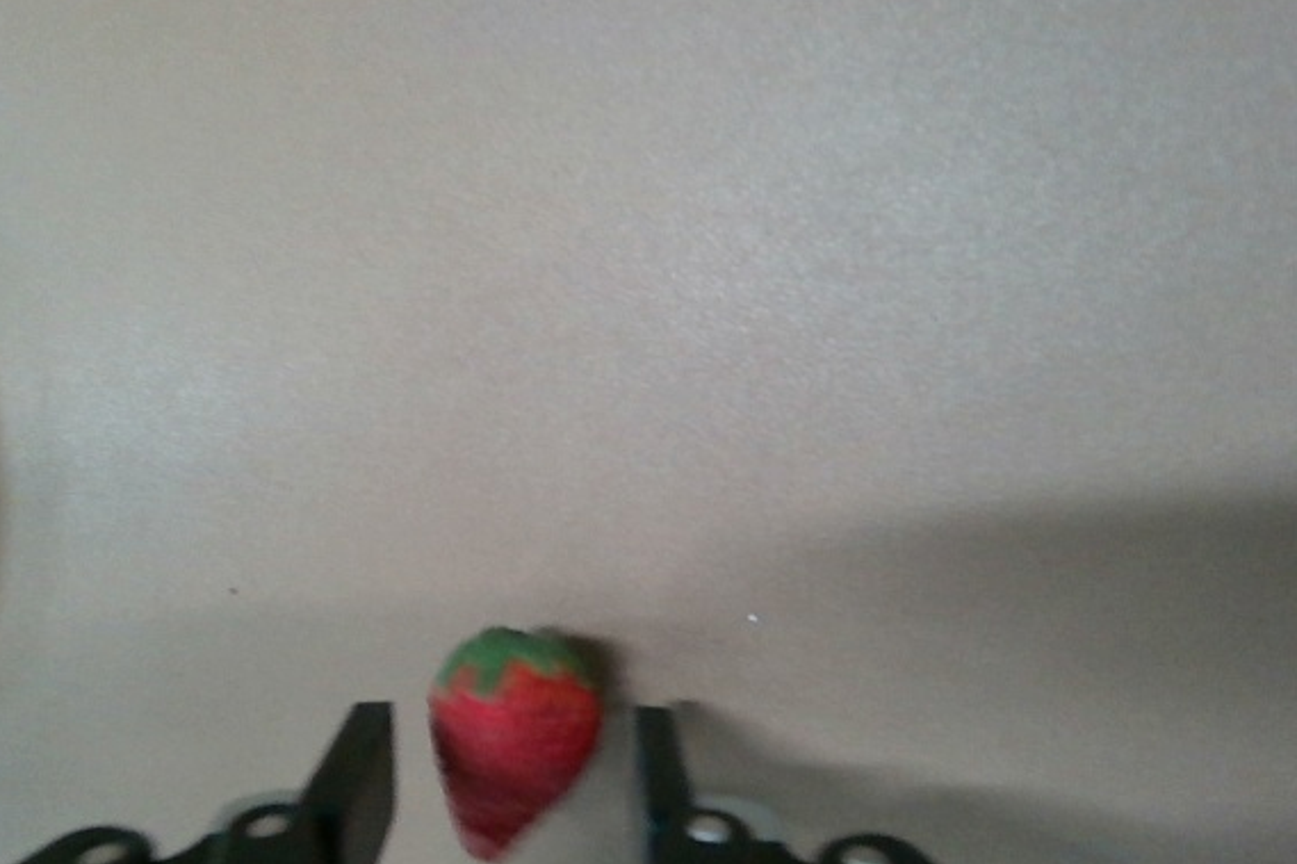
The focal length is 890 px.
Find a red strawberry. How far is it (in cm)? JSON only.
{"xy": [514, 698], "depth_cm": 14.8}
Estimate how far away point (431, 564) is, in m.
0.185
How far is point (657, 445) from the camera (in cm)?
16.0
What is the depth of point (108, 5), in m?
0.225
